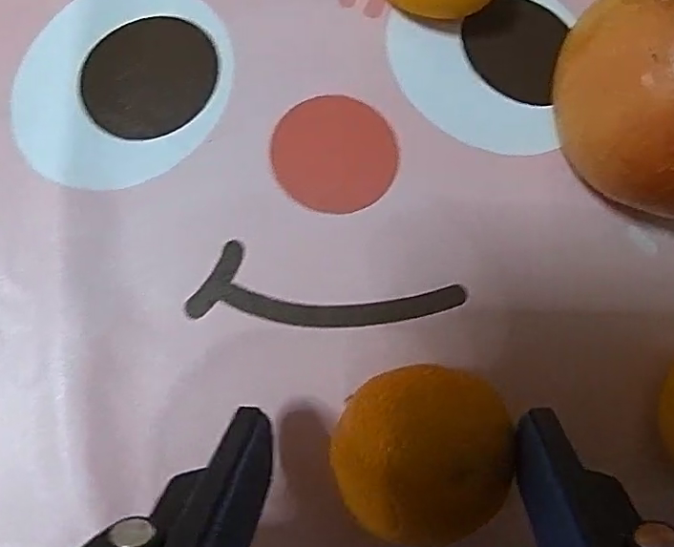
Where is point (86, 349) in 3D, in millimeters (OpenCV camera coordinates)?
(-62, 19, 135)

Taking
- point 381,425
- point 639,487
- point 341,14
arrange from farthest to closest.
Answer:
1. point 341,14
2. point 639,487
3. point 381,425

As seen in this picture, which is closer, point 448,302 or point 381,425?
point 381,425

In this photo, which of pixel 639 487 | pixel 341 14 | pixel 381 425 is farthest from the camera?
pixel 341 14

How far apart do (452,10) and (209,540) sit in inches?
5.55

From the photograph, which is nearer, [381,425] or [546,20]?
[381,425]

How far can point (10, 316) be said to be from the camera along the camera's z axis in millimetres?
135

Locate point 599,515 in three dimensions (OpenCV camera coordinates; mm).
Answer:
(39, 37, 78)

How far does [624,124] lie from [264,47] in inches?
3.84

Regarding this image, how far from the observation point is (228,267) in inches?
5.60

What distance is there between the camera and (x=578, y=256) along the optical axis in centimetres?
15.0

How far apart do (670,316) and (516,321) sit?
50 millimetres

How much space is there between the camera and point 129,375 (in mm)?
135

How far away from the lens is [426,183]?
15.1 centimetres

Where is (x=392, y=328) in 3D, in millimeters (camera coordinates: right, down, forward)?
(13, 13, 142)

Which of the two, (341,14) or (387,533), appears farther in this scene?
(341,14)

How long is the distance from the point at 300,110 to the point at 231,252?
0.042m

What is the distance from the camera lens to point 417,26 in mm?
161

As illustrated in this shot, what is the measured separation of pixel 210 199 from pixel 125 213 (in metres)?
0.022

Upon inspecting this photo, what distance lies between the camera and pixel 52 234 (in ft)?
0.460

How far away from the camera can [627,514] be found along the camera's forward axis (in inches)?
3.04

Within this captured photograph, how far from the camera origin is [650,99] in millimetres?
113

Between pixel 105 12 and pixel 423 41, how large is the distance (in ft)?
0.313
